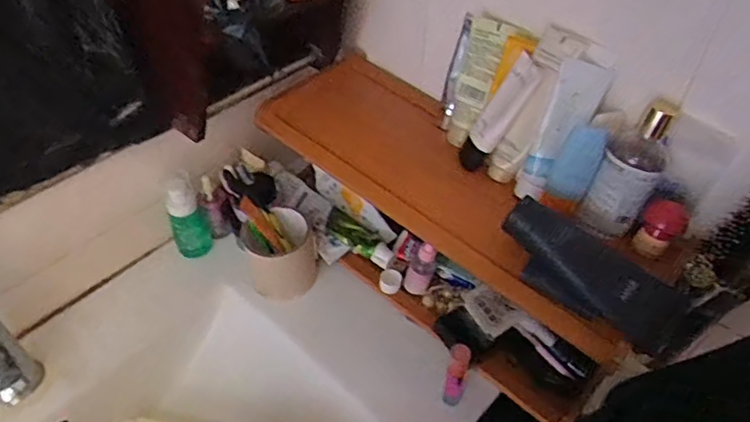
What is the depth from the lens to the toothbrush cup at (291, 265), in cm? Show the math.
Opposite edges: (278, 207), (278, 300)
Real size parallel to the image plane ≈ 12.2 cm
Size in the image = 300 - 207 = 93 px
Focal length ≈ 570 px
Distance from the camera = focal length * real size / size in the image = 570 * 12.2 / 93 = 74.8 cm
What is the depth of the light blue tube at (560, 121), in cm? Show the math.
Opposite edges: (590, 63), (535, 199)
Real size parallel to the image plane ≈ 15.2 cm
Size in the image = sqrt((590 - 535)^2 + (199 - 63)^2) = 147 px
Distance from the camera = focal length * real size / size in the image = 570 * 15.2 / 147 = 58.9 cm
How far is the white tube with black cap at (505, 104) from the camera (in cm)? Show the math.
Opposite edges: (534, 62), (463, 168)
Real size parallel to the image plane ≈ 13.8 cm
Size in the image = sqrt((534 - 463)^2 + (168 - 62)^2) = 128 px
Distance from the camera = focal length * real size / size in the image = 570 * 13.8 / 128 = 61.5 cm
